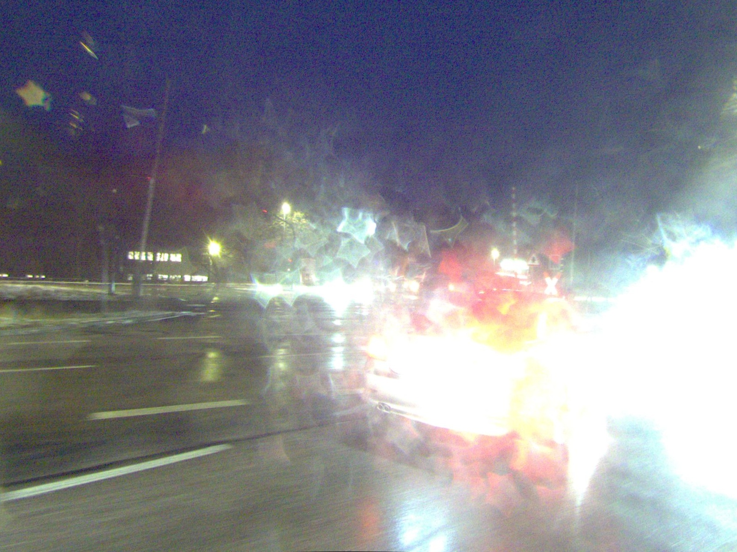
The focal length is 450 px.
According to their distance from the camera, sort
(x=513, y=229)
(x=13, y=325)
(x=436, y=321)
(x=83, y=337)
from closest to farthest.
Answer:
(x=436, y=321) → (x=83, y=337) → (x=13, y=325) → (x=513, y=229)

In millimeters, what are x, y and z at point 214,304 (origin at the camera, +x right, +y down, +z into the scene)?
(-7139, 1270, 20861)

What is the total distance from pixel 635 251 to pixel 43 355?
291 feet

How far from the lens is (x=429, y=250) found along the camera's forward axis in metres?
69.2

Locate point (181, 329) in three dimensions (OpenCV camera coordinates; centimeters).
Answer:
(-508, 140, 1213)

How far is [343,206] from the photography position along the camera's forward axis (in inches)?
2202

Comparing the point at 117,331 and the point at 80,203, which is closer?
the point at 117,331

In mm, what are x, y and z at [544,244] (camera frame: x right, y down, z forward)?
(7695, -1307, 20141)

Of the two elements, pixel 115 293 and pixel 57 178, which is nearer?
pixel 115 293

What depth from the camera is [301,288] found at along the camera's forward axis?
42.3 m

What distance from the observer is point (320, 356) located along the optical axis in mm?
9238

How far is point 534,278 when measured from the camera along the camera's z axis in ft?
67.4

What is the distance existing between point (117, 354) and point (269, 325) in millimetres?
5607

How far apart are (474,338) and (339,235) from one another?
5338 cm

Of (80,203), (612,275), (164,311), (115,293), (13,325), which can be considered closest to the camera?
(13,325)

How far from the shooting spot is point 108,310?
15056 mm

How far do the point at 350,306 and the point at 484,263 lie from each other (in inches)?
934

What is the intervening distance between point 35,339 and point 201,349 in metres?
3.81

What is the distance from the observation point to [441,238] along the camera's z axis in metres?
69.6

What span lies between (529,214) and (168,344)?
655 inches

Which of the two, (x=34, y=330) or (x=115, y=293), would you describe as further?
(x=115, y=293)

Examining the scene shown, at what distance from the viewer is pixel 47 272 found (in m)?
41.9

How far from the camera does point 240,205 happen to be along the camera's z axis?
51.8 metres
